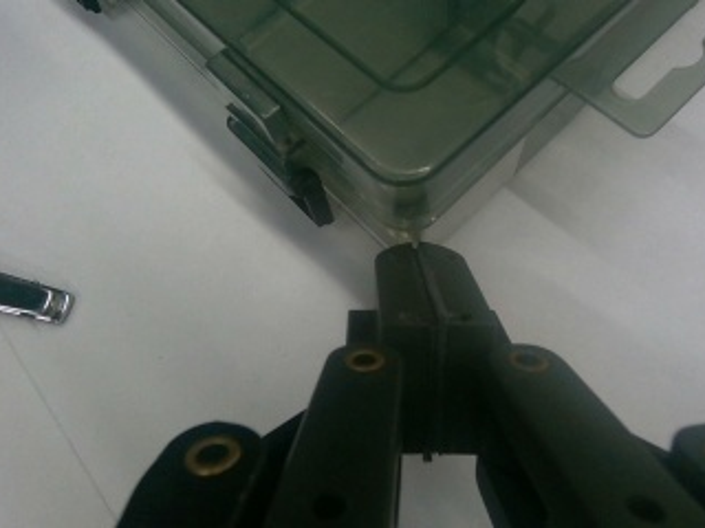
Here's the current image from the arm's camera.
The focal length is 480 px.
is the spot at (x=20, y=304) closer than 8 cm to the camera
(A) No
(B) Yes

A

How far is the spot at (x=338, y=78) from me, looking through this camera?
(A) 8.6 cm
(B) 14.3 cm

A

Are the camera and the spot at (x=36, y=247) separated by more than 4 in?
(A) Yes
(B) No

A

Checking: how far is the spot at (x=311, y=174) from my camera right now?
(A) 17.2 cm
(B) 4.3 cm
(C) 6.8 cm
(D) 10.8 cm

D

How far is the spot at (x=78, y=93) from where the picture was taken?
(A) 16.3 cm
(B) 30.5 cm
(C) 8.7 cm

A

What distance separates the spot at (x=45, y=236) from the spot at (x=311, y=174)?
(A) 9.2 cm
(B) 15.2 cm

A

